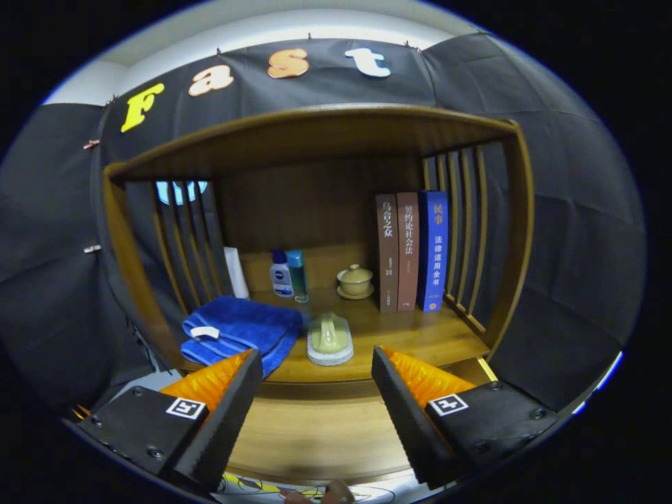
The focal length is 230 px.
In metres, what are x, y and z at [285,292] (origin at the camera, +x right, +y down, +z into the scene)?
(-0.126, 0.117, 0.555)

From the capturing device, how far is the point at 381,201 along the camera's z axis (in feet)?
1.289

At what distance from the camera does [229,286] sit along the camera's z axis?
52.1 cm

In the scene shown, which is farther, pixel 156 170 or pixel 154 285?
pixel 154 285

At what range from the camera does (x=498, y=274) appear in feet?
2.519

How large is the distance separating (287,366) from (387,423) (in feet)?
0.704

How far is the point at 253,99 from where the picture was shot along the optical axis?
0.781 m

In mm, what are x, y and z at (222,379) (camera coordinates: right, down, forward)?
(-57, 75, 90)

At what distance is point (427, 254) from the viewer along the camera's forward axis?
402 mm

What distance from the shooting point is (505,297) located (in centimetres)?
26.2

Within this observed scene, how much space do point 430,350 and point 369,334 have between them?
0.118m

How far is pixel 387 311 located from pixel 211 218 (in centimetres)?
48.3

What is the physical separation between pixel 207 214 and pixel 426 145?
52.4 cm

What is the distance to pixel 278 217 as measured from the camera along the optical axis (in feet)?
1.841

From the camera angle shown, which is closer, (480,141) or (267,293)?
(480,141)

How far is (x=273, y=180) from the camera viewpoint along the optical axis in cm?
53.6

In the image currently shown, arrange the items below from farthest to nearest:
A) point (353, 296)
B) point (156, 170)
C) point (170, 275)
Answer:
point (353, 296)
point (170, 275)
point (156, 170)

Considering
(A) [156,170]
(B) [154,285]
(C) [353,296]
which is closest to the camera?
(A) [156,170]

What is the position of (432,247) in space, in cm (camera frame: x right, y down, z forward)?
(17.7, -1.1, 39.6)

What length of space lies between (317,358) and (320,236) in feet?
1.148

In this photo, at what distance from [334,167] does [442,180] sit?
10.17 inches

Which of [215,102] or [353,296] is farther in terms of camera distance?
[215,102]

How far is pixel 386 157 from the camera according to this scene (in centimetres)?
51.8
